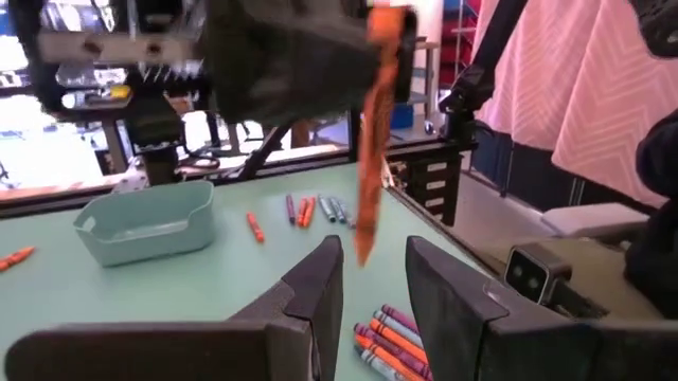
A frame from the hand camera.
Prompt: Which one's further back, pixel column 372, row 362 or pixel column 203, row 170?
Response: pixel column 203, row 170

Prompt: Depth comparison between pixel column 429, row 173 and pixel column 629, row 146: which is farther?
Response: pixel column 629, row 146

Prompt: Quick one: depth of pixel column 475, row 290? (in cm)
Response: 7.0 centimetres

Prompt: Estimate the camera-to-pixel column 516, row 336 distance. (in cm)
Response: 4.9 centimetres

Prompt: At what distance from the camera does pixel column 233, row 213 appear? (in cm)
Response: 53.5 centimetres

